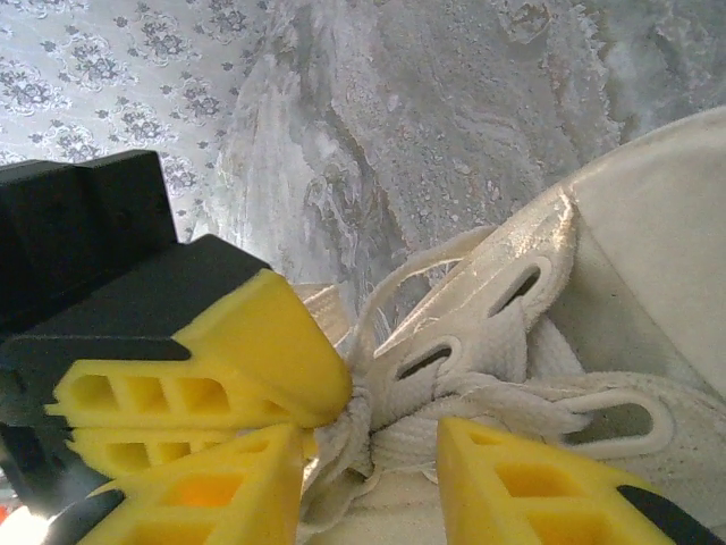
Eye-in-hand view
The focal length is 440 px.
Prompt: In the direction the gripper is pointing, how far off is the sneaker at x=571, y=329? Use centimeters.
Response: 1.6 cm

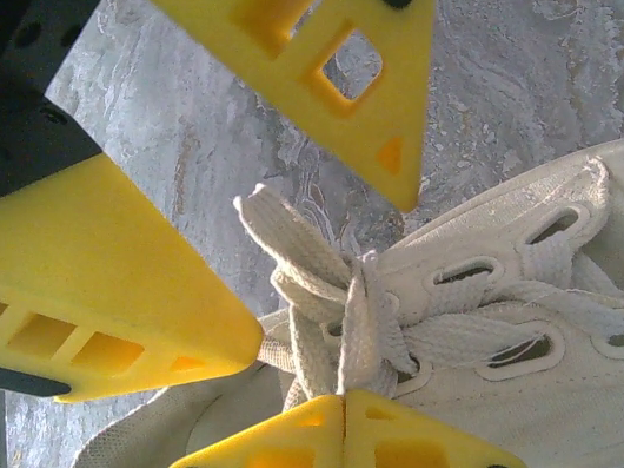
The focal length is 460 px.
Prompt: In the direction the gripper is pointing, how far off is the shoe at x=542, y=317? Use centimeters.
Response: 2.8 cm

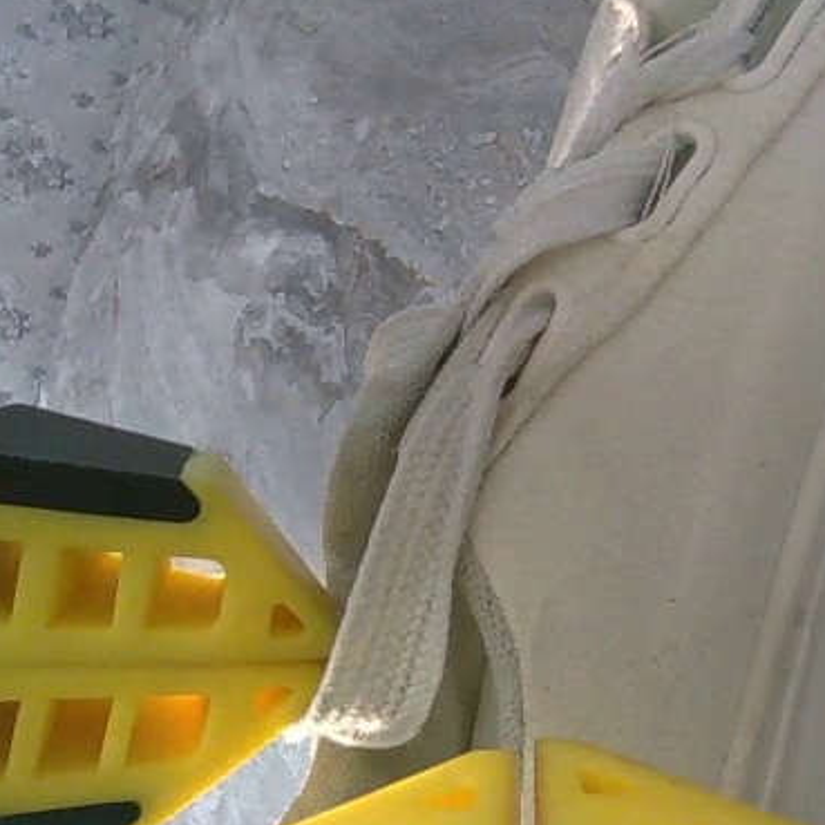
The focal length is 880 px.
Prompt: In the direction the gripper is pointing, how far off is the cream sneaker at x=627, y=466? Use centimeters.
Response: 4.0 cm

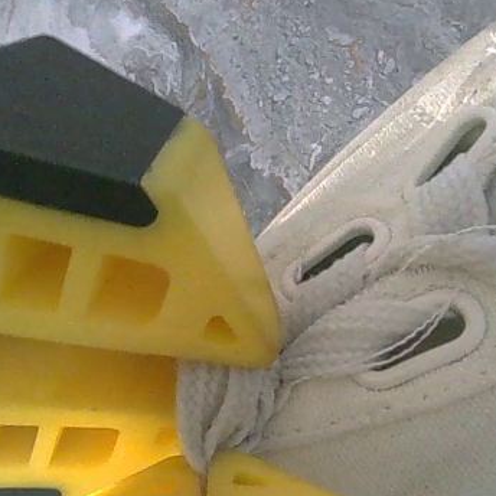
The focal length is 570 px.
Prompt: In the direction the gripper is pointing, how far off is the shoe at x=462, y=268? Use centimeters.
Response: 1.4 cm

